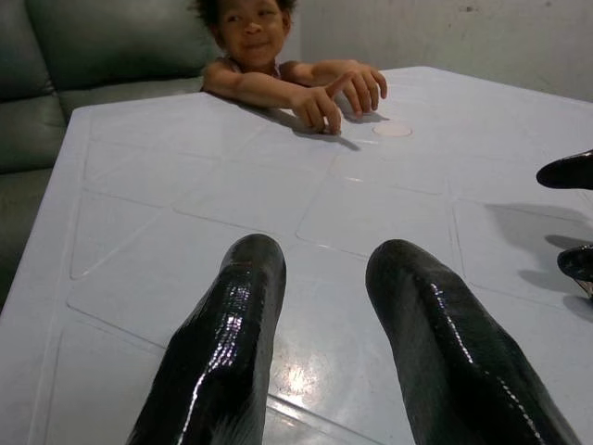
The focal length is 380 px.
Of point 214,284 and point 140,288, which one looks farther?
point 140,288

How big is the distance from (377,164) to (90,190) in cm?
27.4

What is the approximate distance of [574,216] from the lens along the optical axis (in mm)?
277

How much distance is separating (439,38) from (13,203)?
1.182 m

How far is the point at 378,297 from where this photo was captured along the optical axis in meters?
0.098

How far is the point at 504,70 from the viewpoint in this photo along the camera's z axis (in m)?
0.926

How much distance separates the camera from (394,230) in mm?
272

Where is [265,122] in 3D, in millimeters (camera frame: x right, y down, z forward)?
(-51, -137, 518)

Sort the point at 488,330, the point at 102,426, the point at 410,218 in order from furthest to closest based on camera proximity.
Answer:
the point at 410,218 → the point at 102,426 → the point at 488,330

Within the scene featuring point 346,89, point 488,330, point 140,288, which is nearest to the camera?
point 488,330

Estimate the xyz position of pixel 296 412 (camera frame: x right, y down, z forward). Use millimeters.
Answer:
(-2, 77, 154)

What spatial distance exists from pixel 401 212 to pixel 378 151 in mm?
140

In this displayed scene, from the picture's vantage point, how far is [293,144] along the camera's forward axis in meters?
0.441

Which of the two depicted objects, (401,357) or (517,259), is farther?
(517,259)

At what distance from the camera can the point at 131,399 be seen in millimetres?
157

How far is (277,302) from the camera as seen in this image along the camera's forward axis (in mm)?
86

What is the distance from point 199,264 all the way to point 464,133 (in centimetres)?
36.8

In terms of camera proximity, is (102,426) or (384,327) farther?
(102,426)

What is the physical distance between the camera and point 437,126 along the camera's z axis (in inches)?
19.22

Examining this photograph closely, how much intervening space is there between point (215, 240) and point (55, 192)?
0.609ft

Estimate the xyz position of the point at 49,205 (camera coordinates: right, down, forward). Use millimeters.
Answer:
(-216, -15, 320)

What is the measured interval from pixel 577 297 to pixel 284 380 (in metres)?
0.164

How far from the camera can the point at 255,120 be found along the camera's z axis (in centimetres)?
53.4
